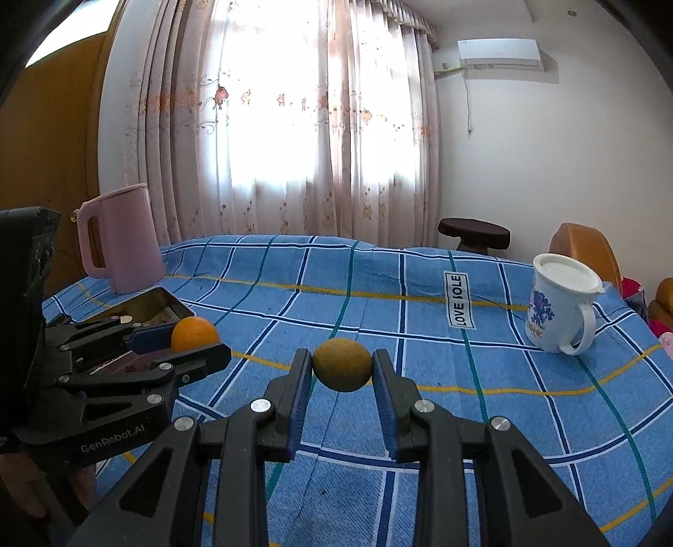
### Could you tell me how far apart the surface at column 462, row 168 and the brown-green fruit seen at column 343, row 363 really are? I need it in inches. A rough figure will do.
100

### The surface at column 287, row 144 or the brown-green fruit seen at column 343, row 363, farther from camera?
surface at column 287, row 144

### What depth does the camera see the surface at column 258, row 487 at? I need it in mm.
46

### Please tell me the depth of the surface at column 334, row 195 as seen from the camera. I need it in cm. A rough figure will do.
143

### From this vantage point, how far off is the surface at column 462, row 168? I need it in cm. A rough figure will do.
203

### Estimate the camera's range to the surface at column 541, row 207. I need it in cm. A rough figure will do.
163

